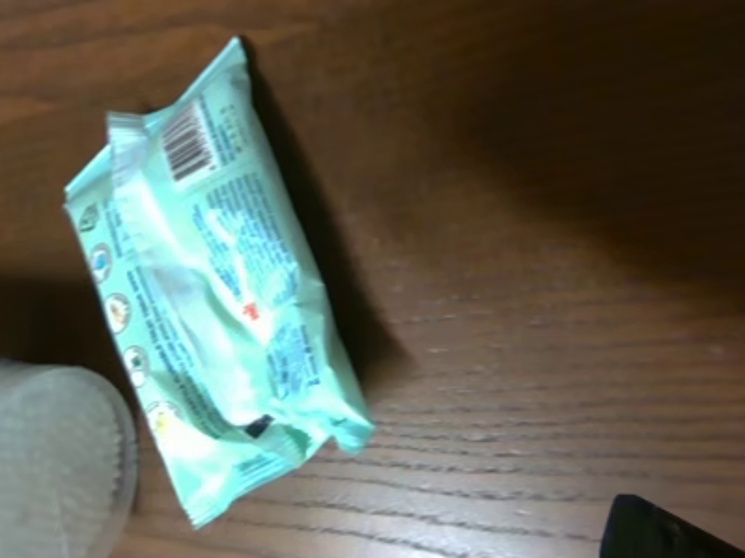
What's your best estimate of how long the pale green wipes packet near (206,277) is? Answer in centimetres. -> 12.6 cm
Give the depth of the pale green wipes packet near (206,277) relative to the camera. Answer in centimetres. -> 18.3 cm
